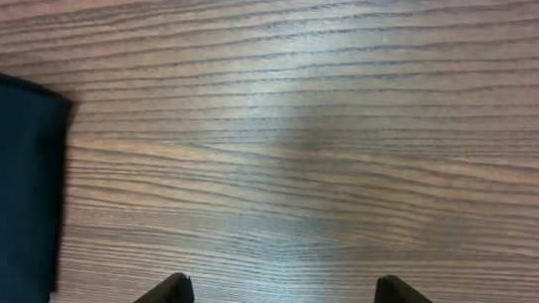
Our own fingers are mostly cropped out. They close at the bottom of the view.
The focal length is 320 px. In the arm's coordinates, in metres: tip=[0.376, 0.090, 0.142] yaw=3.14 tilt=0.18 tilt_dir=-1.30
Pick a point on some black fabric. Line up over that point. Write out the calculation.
Black fabric: pixel (17, 113)
Where the gripper would land: (293, 170)
Offset right in the image: about -0.203 m
Offset up in the image: about 0.042 m
Image right, in the arm's axes = (cos(yaw), sin(yaw)) = (cos(3.14), sin(3.14)) = (-1.000, 0.002)
Image up, in the arm's axes = (-sin(yaw), cos(yaw)) = (-0.002, -1.000)
Move = offset right * image right + offset up * image up = -0.203 * (-1.000, 0.002) + 0.042 * (-0.002, -1.000) = (0.203, -0.042) m
Target = tip + move = (0.376, 0.090) + (0.203, -0.042) = (0.579, 0.048) m
Length of the move = sqrt(0.203^2 + (-0.042)^2) = 0.207 m
Lined up before moving (within 0.02 m)? 0.207 >= 0.02, so no
